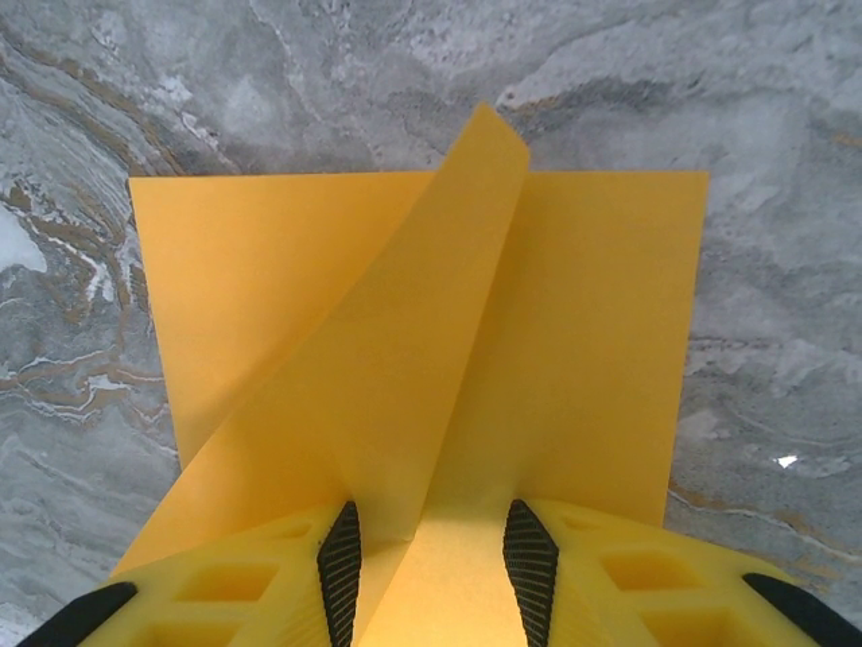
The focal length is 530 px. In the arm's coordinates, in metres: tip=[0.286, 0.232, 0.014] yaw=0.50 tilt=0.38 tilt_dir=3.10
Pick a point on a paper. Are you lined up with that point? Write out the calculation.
Paper: pixel (433, 347)
Spot straight below the gripper: (442, 516)
Error right in the picture: about -0.001 m
Error up in the picture: about 0.032 m
Picture right, in the arm's axes = (cos(yaw), sin(yaw)) = (cos(0.50), sin(0.50)) = (0.878, 0.479)
Picture up, in the arm's axes = (-sin(yaw), cos(yaw)) = (-0.479, 0.878)
Move = error right * picture right + error up * picture up = -0.001 * (0.878, 0.479) + 0.032 * (-0.479, 0.878) = (-0.016, 0.028) m
New position = tip + move = (0.286, 0.232) + (-0.016, 0.028) = (0.270, 0.260) m
Length of the move = sqrt((-0.016)^2 + 0.028^2) = 0.032 m
Lined up (within 0.02 m)? 0.032 >= 0.02, so no
